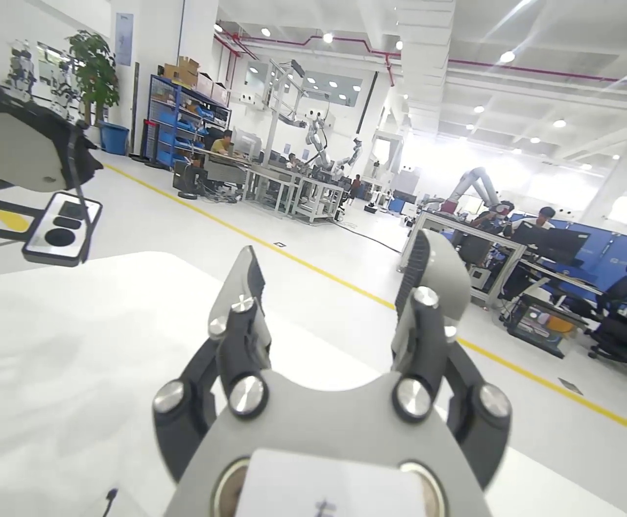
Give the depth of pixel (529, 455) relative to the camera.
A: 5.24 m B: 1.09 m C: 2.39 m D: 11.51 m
B
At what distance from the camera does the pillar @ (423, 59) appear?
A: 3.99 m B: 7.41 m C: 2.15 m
A
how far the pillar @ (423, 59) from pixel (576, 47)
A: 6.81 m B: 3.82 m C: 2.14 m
C
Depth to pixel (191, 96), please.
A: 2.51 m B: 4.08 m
B
